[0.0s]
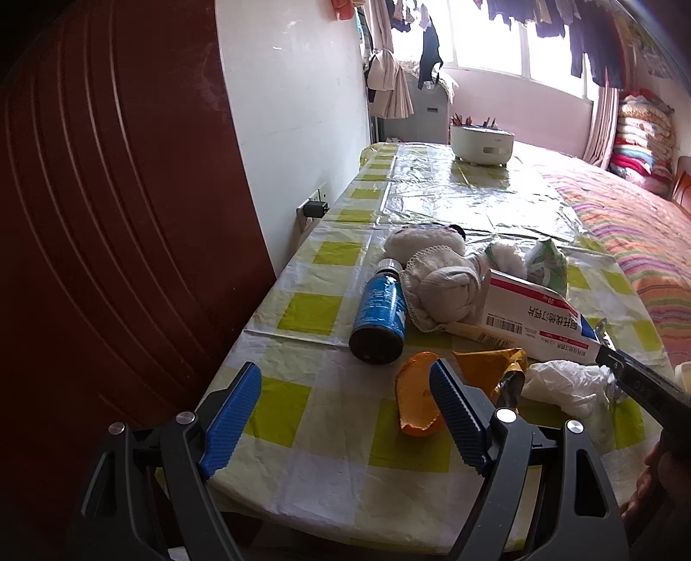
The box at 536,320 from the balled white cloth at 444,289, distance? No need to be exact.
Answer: Straight line: 4 in.
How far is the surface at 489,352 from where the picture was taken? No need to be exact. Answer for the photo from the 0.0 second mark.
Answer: I'd say 6 in.
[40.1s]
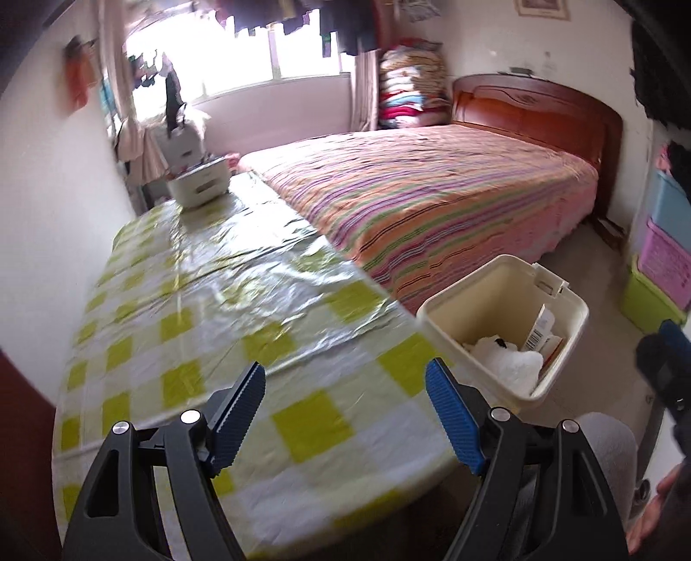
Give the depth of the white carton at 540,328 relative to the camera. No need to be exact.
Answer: The depth is 11 in.
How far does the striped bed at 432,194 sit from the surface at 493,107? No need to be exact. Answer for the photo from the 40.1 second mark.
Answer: Approximately 79 in.
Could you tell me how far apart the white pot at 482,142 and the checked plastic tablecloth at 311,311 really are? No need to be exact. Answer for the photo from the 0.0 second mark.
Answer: The distance is about 27 in.
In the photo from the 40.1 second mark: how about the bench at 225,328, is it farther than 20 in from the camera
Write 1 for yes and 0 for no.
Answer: 0
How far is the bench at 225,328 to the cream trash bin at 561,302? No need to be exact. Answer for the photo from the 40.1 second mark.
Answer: I'd say 18 in.
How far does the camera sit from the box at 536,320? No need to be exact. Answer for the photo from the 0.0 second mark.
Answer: I'd estimate 7 in.
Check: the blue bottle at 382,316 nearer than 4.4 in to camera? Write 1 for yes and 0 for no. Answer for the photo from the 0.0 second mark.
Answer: 0
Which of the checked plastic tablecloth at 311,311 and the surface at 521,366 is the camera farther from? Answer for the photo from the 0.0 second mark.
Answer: Farther: the checked plastic tablecloth at 311,311
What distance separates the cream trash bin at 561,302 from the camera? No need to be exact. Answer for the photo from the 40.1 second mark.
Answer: It's roughly 11 in from the lens.
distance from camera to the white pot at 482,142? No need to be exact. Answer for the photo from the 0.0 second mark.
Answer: The camera is 23 in from the white pot at 482,142.
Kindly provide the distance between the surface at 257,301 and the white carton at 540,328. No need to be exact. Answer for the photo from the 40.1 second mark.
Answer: ~14 in
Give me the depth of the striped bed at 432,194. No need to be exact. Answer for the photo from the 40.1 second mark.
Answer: The depth is 21 in.
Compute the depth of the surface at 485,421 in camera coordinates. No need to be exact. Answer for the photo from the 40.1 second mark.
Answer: Estimated at 3 in.
